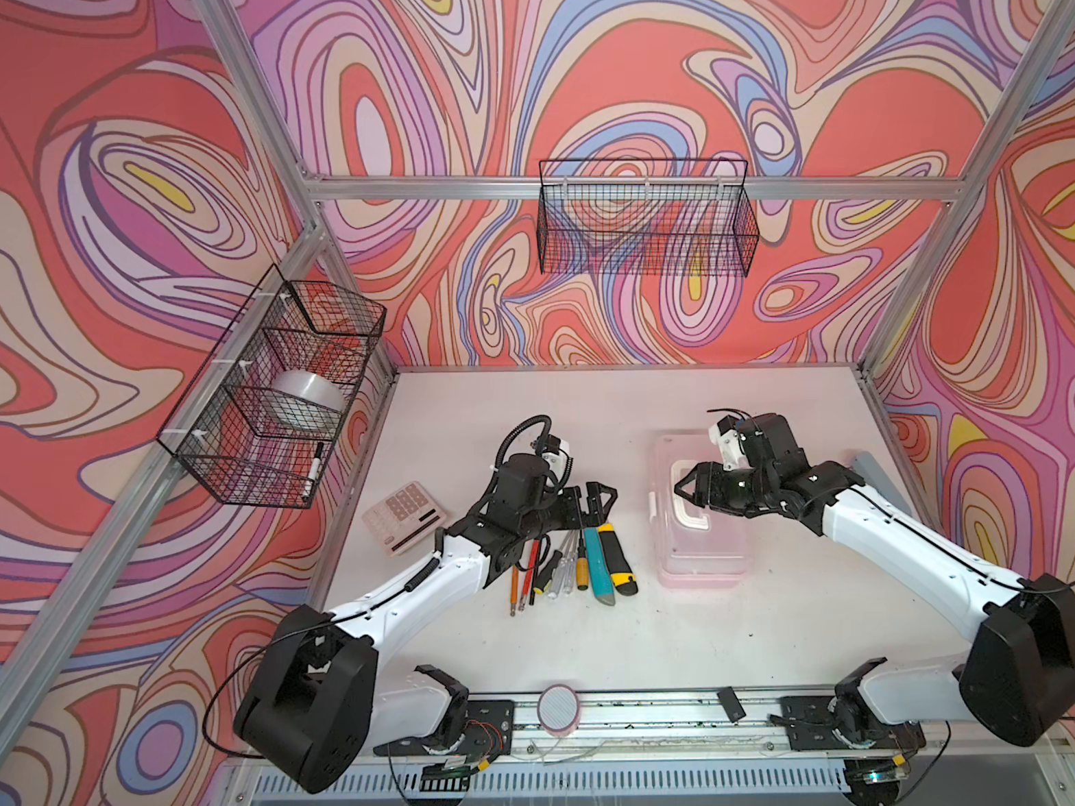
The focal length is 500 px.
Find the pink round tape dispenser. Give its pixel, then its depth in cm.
(559, 711), 71.5 cm
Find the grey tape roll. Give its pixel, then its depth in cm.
(304, 386), 75.5 cm
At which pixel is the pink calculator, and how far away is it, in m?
(405, 516), 0.951 m
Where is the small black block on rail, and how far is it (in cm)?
(734, 711), 76.4 cm
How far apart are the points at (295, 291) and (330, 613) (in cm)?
61.3
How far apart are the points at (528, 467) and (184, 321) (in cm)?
49.6
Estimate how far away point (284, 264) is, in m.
0.873
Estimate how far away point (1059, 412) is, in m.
0.744
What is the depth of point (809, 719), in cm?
75.0
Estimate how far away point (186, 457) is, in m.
0.622
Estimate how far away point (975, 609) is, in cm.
43.9
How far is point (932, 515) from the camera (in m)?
1.029
